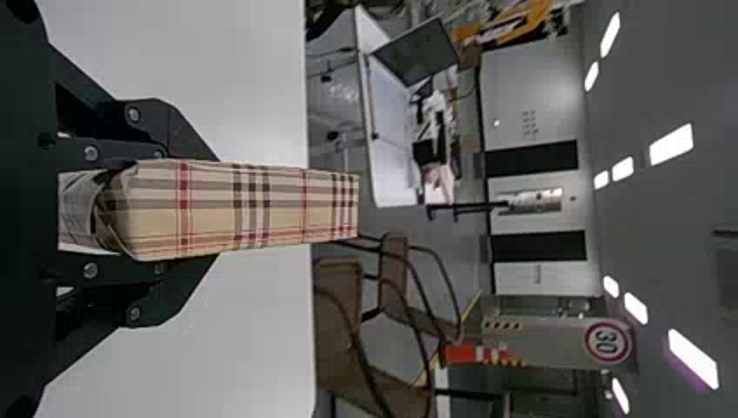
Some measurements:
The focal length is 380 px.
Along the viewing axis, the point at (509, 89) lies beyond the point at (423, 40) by 804 centimeters.
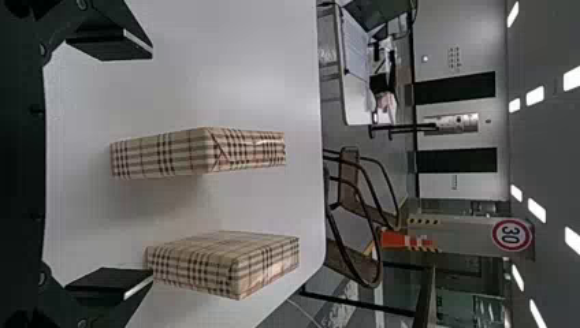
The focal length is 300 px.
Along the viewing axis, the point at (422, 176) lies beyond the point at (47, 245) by 893 centimeters.
